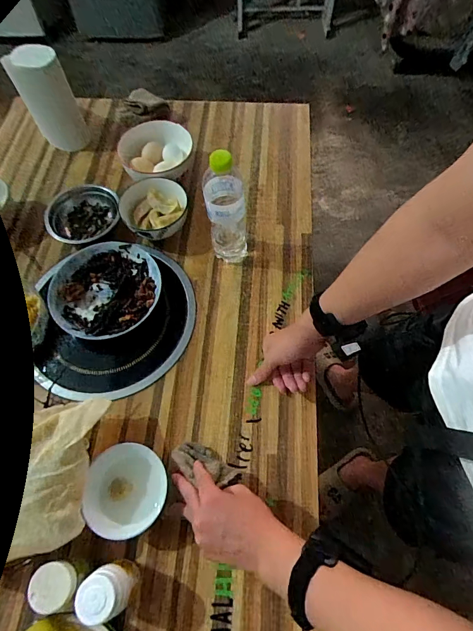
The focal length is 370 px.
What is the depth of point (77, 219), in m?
0.714
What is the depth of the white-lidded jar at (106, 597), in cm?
44.6
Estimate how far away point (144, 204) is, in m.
0.696
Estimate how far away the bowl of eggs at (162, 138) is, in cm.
77.3
